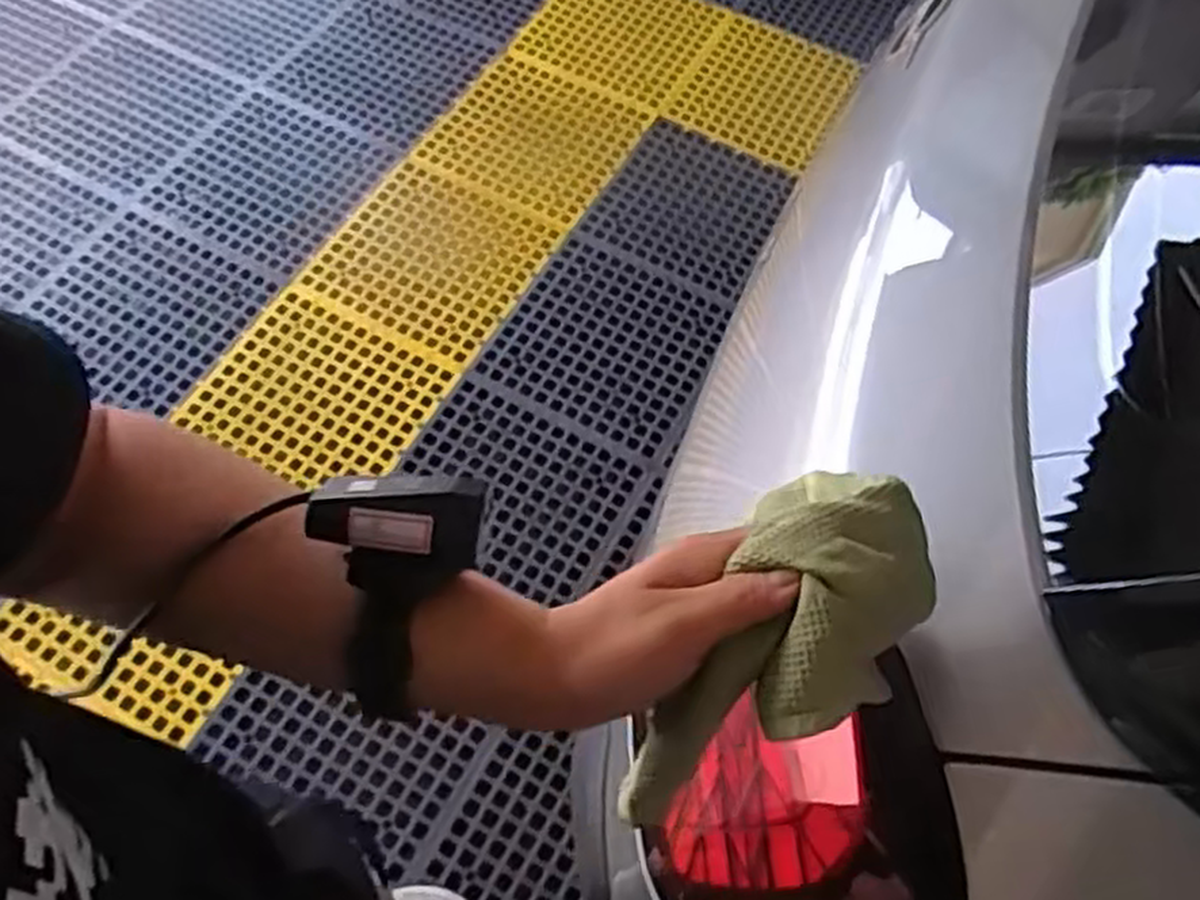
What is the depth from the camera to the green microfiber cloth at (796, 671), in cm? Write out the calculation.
Opposite edges: (836, 473), (652, 826)
Real size across the view ≈ 17.4 cm
Size in the image = sqrt((836 - 652)^2 + (826 - 473)^2) = 398 px
Focal length ≈ 980 px
Depth = focal length * real size / size in the image = 980 * 17.4 / 398 = 42.8 cm
